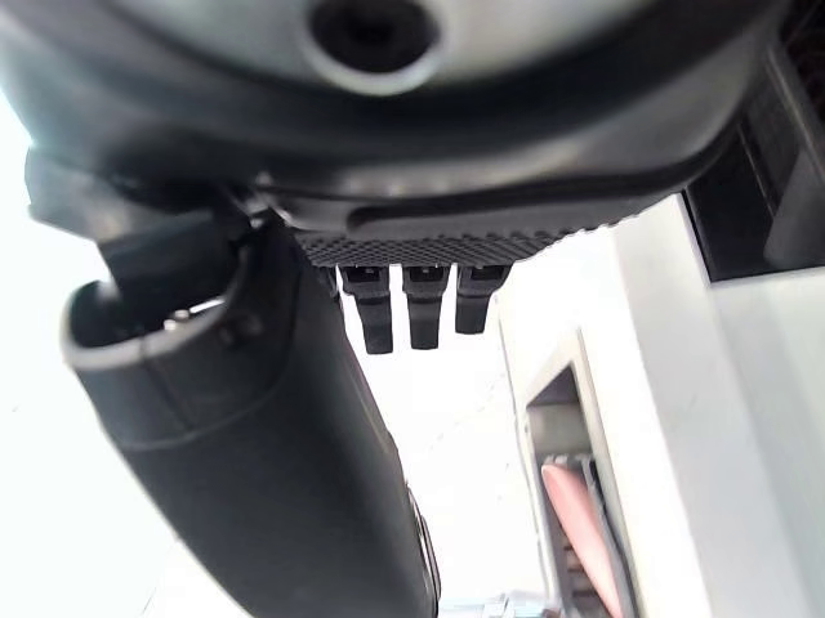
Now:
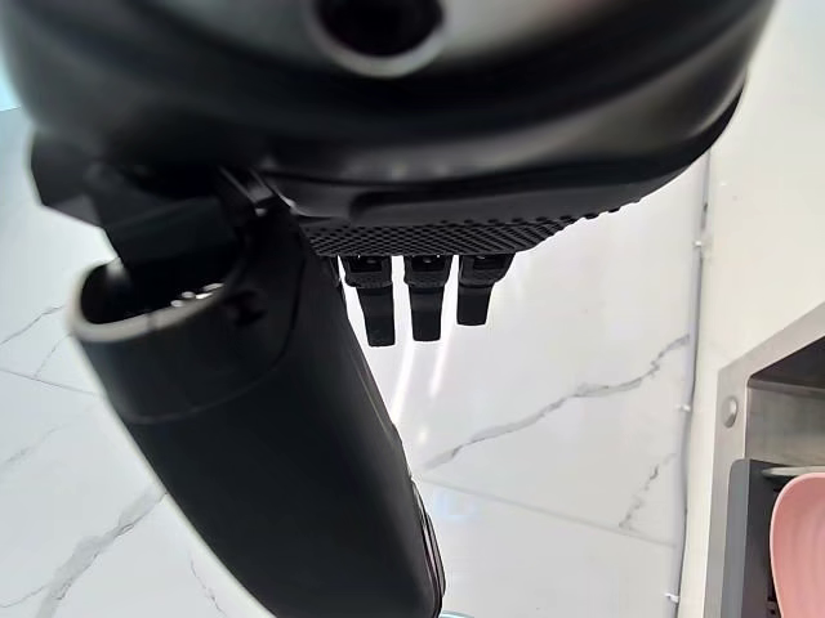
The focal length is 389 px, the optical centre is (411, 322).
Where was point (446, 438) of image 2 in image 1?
hidden
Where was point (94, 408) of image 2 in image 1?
[106, 555]
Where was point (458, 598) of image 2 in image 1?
hidden
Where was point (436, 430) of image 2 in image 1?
hidden
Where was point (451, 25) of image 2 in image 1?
moved
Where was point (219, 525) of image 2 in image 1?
on the gripper
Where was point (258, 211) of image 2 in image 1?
on the gripper
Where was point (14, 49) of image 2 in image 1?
on the gripper
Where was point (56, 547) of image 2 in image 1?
out of view
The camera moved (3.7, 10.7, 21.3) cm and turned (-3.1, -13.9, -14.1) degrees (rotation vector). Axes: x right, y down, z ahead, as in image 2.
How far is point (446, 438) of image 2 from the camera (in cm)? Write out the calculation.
Match in image 1: hidden, so can't triangulate
Estimated depth ≈ 50.2 cm
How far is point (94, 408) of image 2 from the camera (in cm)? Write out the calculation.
Match in image 1: (106, 555)
Lens distortion: small
With the camera's turn undone = (106, 555) rotated by (3.1, 13.9, 14.1) degrees = (205, 440)
Shift in x = 205 − 94 = 111 px
Pixels from centre = 205 − 411 = -206 px
Depth = (focal length × move right − pixels from centre × move ahead) ÷ shift = (389 × 3.7 − (-206) × 21.3) ÷ 111 = (1439.3 − (-4387.8)) ÷ 111 = 5827.1 ÷ 111 = 52.5 cm
